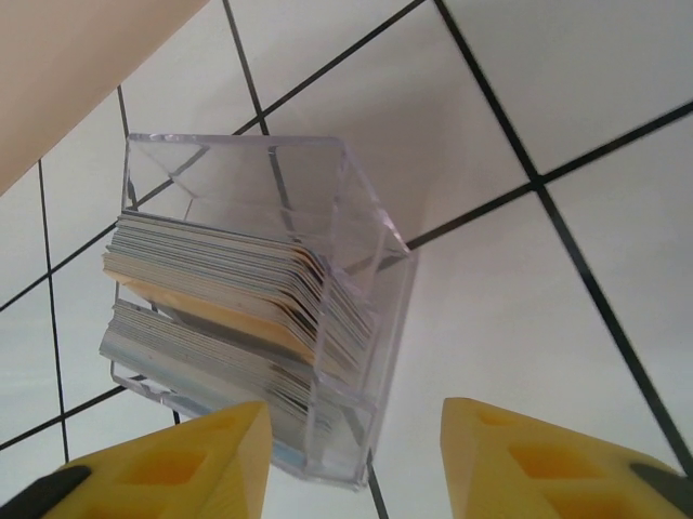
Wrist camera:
> If I'm looking through this camera, how far away is the case at x=271, y=173?
I'd say 21.3 centimetres.
> Quick one: the point at x=35, y=321 or the point at x=537, y=285, which is farther out from the camera?
The point at x=35, y=321 is more distant.
> Along the viewing direction, how far away is the point at x=665, y=87?
Somewhere near 13.8 centimetres.
> Determine whether the point at x=297, y=154 is positioned farther from the camera than the point at x=230, y=243.
Yes
